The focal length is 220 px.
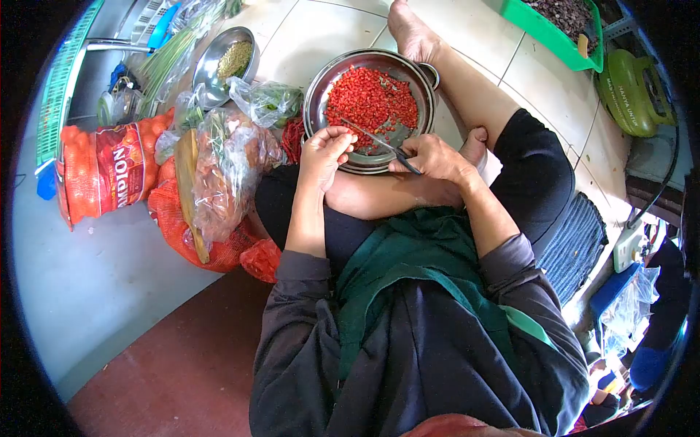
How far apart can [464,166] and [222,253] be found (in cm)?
59.8

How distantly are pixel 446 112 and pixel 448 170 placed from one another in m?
0.209

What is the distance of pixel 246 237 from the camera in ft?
1.826

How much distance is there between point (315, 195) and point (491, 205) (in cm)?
27.2

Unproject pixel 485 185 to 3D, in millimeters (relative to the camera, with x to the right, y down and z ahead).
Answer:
(195, -60, 297)

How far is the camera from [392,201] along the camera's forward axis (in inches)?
17.20

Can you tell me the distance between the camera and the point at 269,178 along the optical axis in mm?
486

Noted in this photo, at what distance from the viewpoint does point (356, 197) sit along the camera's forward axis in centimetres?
42.4

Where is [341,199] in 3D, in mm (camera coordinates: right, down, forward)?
(-29, -48, 420)

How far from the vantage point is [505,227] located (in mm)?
284

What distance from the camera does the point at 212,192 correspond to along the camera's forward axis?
391mm

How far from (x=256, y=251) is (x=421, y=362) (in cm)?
51.7

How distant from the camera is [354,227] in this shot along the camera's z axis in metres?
0.438

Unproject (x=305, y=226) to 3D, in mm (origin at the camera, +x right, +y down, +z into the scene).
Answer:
(-82, 3, 352)

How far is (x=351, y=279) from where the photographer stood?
0.381 m

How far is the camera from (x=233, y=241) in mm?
541
